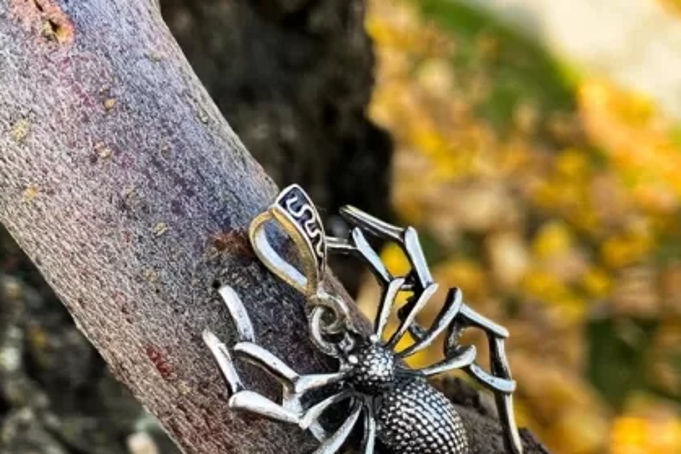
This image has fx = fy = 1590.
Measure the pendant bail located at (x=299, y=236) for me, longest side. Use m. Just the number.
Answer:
0.010
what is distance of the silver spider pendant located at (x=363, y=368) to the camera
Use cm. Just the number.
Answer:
16.3
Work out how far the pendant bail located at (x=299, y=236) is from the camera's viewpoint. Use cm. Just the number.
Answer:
15.4
